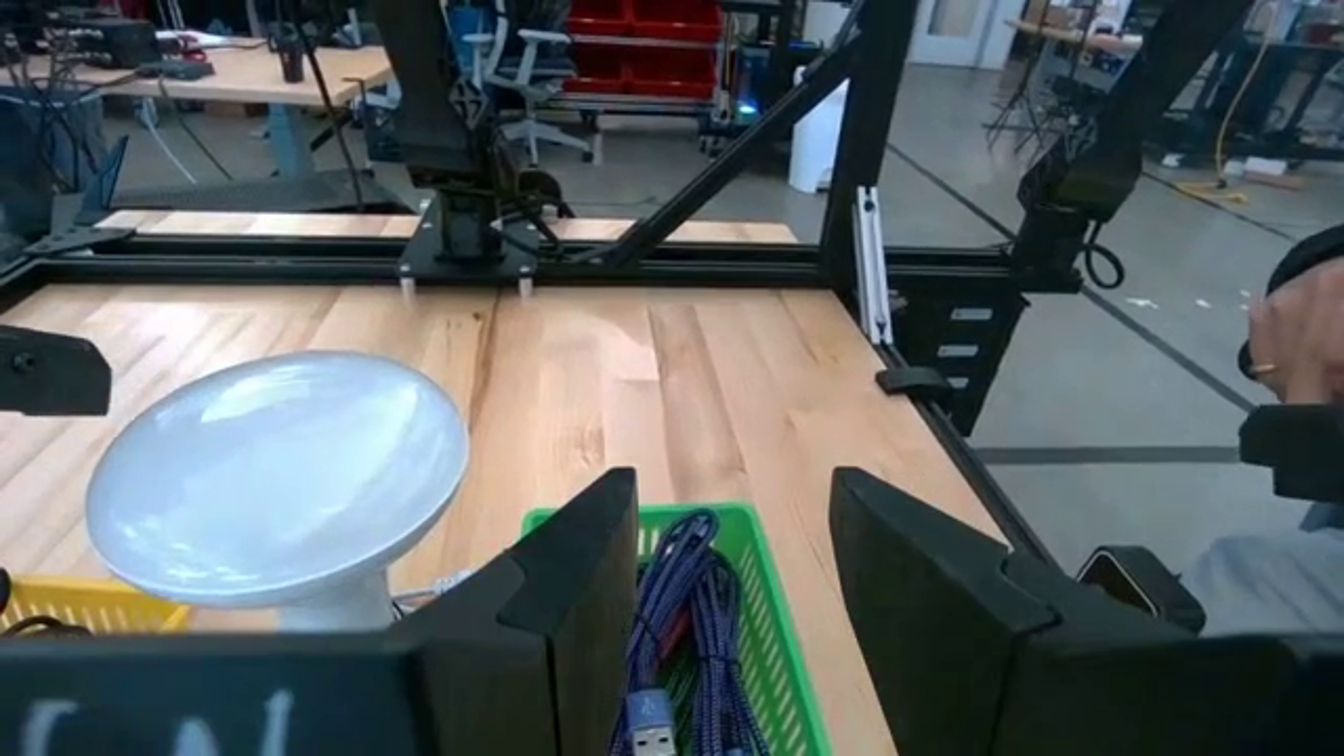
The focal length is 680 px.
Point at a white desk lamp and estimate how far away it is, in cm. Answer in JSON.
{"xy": [278, 479], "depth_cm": 18.1}
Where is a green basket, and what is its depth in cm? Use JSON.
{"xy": [782, 696], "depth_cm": 27.3}
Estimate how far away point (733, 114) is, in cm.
382.3
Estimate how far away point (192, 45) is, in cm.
173.2
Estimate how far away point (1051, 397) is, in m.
2.176
